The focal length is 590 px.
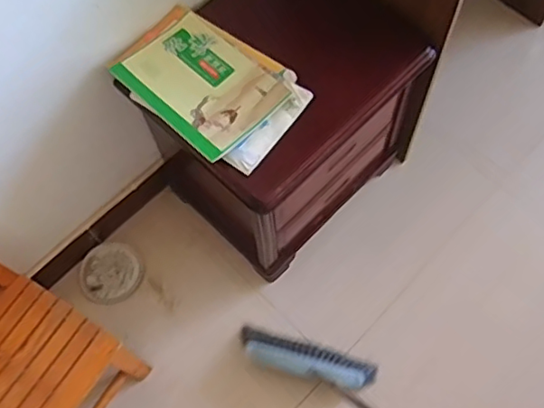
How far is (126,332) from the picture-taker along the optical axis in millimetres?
1347

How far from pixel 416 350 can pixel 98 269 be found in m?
0.946

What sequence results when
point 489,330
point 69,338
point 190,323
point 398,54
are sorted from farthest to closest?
point 489,330, point 190,323, point 398,54, point 69,338

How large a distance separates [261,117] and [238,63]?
0.119 meters

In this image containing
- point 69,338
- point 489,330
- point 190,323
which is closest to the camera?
point 69,338

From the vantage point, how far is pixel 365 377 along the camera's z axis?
123.3 centimetres

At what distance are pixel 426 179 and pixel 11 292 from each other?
99.3 centimetres

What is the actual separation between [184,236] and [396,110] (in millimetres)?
574

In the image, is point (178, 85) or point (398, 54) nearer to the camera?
point (178, 85)

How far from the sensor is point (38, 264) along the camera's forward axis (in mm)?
1331

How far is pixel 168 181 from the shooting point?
1.383 metres

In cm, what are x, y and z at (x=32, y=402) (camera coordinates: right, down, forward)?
(-41.6, 34.3, 103.5)

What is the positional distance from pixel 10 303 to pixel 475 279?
3.798 ft

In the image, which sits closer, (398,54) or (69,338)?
(69,338)

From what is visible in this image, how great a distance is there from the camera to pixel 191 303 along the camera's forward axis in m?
1.373

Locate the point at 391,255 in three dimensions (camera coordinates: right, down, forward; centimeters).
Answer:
(33.9, 14.7, 167.3)

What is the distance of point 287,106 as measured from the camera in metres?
0.991

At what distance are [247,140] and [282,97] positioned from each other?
9.8cm

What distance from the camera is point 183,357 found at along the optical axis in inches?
52.87

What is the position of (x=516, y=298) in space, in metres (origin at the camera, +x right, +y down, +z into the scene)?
(0.651, 0.251, 1.574)

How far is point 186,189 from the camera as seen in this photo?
1.350 meters

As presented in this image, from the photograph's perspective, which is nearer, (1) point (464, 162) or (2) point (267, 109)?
(2) point (267, 109)

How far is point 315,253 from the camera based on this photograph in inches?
67.63
